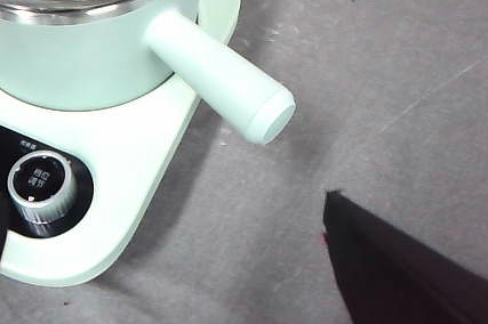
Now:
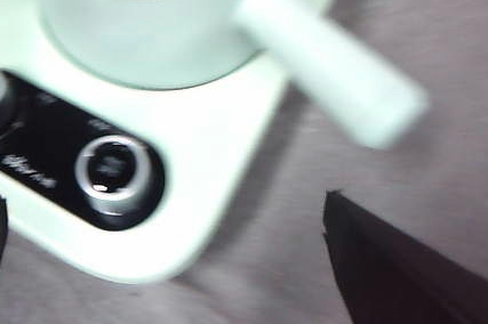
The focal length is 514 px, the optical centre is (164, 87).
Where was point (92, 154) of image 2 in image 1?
[22, 168]
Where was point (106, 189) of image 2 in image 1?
[34, 199]
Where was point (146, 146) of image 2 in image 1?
[71, 159]
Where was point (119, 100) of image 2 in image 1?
[47, 122]
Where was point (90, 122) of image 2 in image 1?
[20, 142]
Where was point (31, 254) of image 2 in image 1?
out of view
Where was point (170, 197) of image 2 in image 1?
[95, 205]
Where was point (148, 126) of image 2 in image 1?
[73, 142]
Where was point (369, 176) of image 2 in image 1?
[276, 180]
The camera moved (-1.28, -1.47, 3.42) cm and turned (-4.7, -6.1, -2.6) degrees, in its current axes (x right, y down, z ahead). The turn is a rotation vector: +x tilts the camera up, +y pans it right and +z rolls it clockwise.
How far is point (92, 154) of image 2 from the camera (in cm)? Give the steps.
In image 1: (22, 168)
Lens distortion: small
Without the rotation = (22, 168) rotated by (4.7, 6.1, 2.6) degrees = (78, 119)
Disparity in y = 119 - 154 = -35 px
Pixels from centre = 119 - 87 = 32 px
Depth = (focal length · move down - pixels from centre · move ahead) / disparity = (514 · (-1.47) - 32 · 3.42) / (-35) = (-755.58 - 109.44) / (-35) = -865.02 / (-35) = 24.7 cm
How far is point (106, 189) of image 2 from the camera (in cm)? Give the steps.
In image 1: (34, 199)
Lens distortion: small
Without the rotation = (34, 199) rotated by (4.7, 6.1, 2.6) degrees = (88, 149)
Disparity in y = 149 - 189 = -40 px
Pixels from centre = 149 - 87 = 62 px
Depth = (focal length · move down - pixels from centre · move ahead) / disparity = (514 · (-1.47) - 62 · 3.42) / (-40) = (-755.58 - 212.04) / (-40) = -967.62 / (-40) = 24.2 cm
